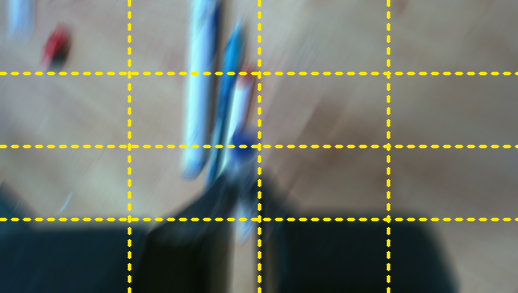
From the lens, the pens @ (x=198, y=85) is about 0.158 meters away.
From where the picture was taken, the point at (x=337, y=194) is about 0.153 meters away.
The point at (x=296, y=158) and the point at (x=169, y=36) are 0.114 meters apart.
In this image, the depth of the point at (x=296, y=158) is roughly 0.158 meters.
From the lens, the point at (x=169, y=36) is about 0.172 meters away.
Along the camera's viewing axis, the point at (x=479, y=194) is 0.119 meters out.
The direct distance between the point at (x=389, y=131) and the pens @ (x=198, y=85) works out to 0.109 meters.
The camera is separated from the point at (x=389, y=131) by 0.129 meters.
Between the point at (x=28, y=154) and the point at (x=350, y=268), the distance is 0.440 meters.
